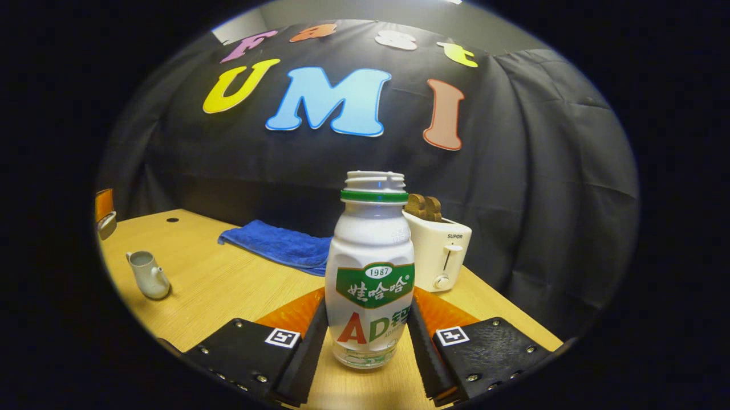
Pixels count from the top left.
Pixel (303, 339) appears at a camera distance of 63 millimeters.
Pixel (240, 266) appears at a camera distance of 303 millimeters.
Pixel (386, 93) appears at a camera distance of 461 millimeters.
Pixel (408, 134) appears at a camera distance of 490 millimeters.
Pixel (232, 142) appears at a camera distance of 449 millimeters.
